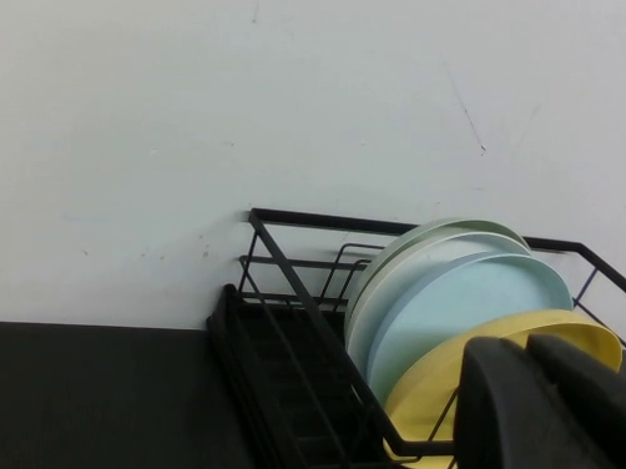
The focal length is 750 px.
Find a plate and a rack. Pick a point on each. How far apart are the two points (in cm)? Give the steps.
Plate: at (470, 291), depth: about 61.6 cm
Rack: at (257, 327), depth: about 74.2 cm
Gap in the image plane: about 17.6 cm
Depth gap = 74.2 - 61.6 = 12.6 cm
Straight-line distance = sqrt(gap in the image plane^2 + depth gap^2) = sqrt(17.6^2 + 12.6^2) = 21.6 cm
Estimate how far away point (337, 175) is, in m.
0.713
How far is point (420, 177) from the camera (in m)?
0.741
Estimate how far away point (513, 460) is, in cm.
7.8
